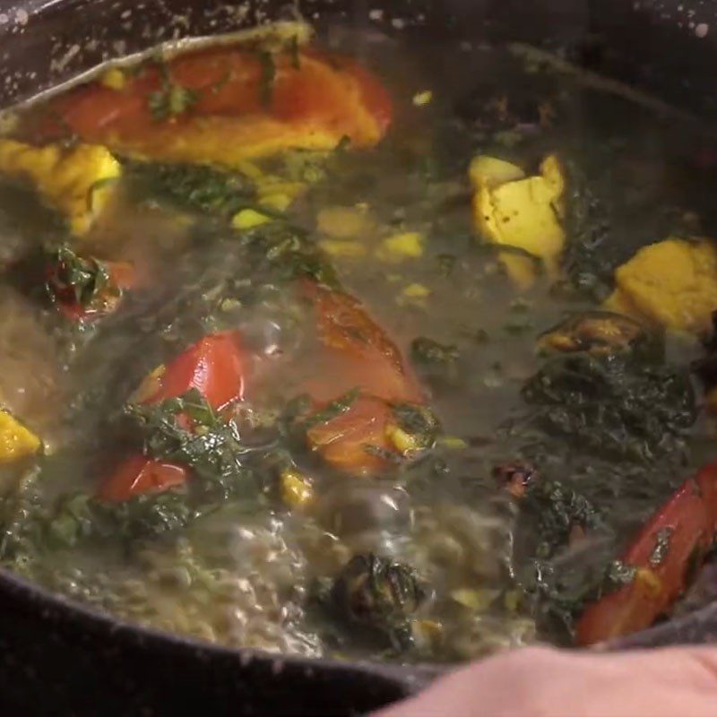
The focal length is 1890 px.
Prompt: Depth reading at the tomato wedge at 227,107? Roughly is fine. Reply in plain English.
Response: Roughly 376 millimetres from the viewpoint.

Prompt: What's the fried tofu piece at 521,212's width? Roughly is fine. Reply in plain English.
Response: Looks like 17 millimetres.

Prompt: The length of the tomato wedge at 227,107 is what? Roughly is fine. Reply in plain English.
Response: around 72 millimetres

